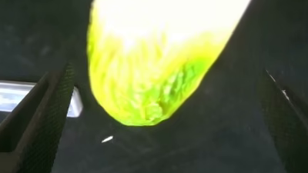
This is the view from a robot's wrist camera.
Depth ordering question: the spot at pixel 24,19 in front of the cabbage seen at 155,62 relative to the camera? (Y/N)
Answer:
N
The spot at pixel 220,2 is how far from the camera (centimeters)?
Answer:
12.7 cm or so.
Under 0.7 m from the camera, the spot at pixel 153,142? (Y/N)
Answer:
Y
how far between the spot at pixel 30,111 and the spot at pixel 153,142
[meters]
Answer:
Looks like 0.218 m.
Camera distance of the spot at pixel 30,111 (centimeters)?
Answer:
Around 9.4 cm.
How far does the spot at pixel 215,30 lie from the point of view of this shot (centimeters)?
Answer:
13.7 cm, roughly.
